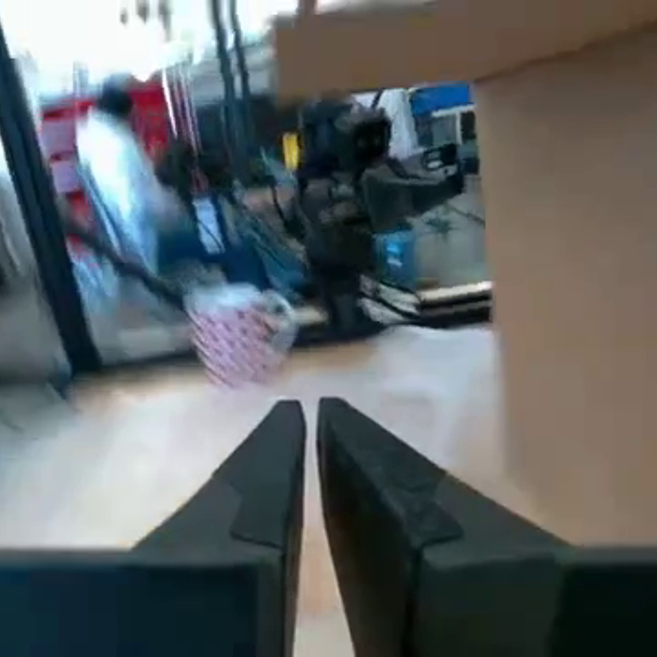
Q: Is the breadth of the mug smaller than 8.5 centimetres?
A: No
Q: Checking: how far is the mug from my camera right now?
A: Approximately 64.4 centimetres
